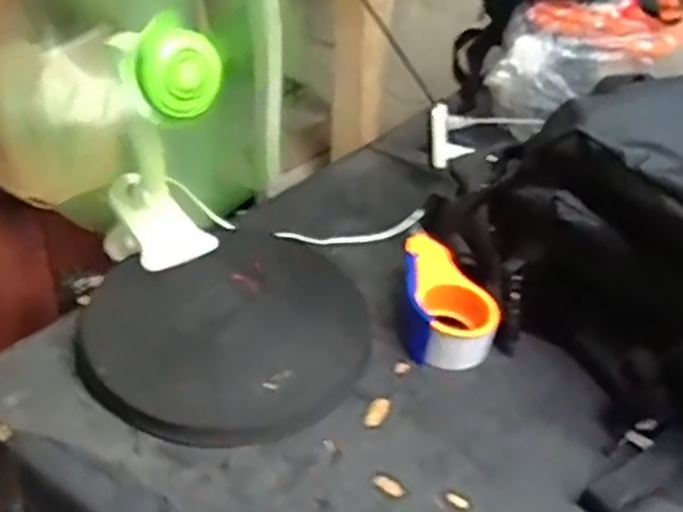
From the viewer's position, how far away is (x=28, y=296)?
1397 millimetres

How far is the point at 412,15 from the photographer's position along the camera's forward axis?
65.64 inches

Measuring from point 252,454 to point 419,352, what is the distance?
0.20 meters

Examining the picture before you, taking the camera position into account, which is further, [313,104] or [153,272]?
[313,104]

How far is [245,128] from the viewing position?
1436 millimetres

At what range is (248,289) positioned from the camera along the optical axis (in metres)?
0.75

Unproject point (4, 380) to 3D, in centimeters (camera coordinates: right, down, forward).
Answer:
(-30.4, 11.2, 64.6)

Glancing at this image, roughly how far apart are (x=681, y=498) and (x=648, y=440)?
0.05m

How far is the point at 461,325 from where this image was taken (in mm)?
710

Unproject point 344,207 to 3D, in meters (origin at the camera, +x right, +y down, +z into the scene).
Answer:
(0.004, -0.063, 0.935)

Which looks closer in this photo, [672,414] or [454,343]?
[672,414]

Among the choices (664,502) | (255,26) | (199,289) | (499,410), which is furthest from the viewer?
(255,26)

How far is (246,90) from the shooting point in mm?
1389

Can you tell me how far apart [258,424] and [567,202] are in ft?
1.10

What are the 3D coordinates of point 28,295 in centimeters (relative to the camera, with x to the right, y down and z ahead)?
(-60.9, 7.6, 139.5)

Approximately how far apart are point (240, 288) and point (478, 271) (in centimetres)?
24.5

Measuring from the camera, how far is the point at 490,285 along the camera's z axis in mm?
715

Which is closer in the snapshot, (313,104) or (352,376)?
(352,376)

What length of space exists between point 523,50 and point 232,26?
57.9 centimetres

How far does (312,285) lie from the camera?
0.77 metres

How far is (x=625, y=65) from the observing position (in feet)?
3.11

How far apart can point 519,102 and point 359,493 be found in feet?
2.11

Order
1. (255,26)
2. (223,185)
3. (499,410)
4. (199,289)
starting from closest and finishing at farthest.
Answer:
(499,410)
(199,289)
(255,26)
(223,185)
